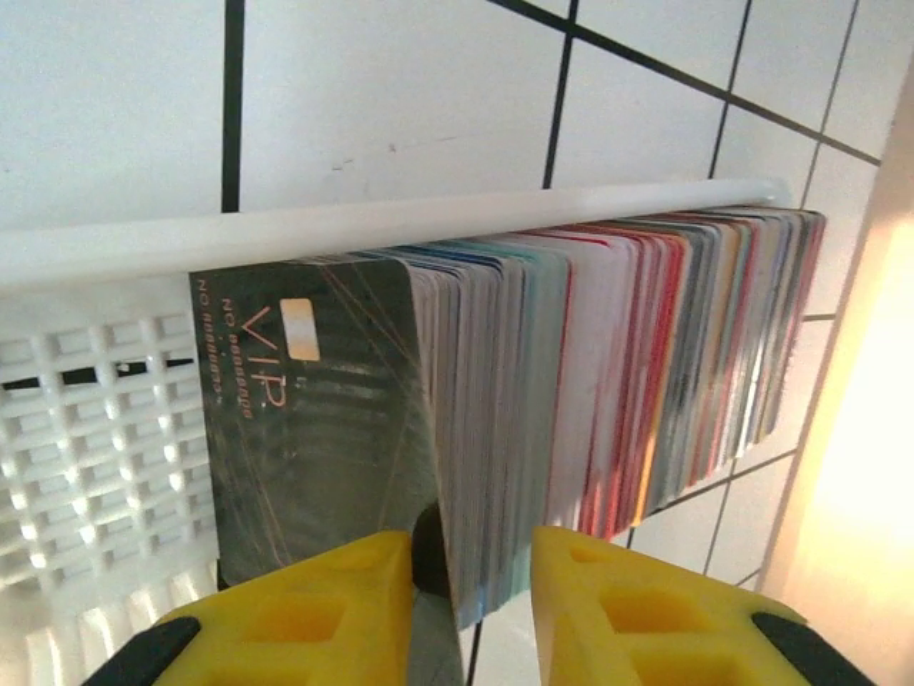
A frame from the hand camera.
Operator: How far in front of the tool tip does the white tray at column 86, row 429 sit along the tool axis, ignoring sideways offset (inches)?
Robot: 1.3 in
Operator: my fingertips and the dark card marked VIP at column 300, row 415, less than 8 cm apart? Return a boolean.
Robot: True
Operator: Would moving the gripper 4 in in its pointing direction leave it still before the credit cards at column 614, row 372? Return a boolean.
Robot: False
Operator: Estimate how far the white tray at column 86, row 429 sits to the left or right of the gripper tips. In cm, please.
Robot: Left 8.2 cm
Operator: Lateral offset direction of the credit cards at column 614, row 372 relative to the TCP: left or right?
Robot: Right
